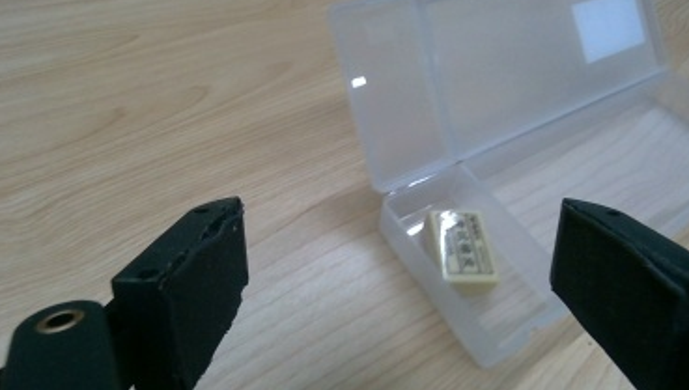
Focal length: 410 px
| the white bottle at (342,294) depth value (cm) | white bottle not found |
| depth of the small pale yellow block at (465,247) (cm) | 16 |
